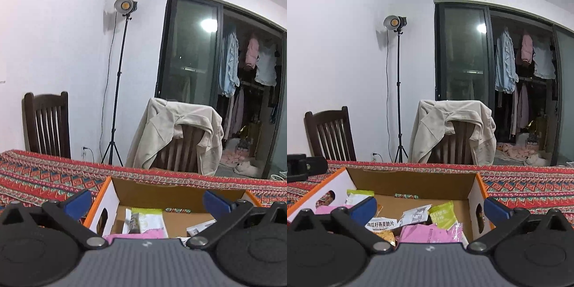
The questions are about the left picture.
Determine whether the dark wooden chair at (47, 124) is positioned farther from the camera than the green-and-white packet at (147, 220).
yep
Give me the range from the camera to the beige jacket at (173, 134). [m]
approximately 1.092 m
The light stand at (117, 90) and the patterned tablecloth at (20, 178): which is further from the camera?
the light stand
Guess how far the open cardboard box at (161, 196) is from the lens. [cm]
approximately 37.7 cm
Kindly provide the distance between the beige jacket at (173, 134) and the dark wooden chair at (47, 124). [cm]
approximately 74.4 cm
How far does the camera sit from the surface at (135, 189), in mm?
approximately 375 mm
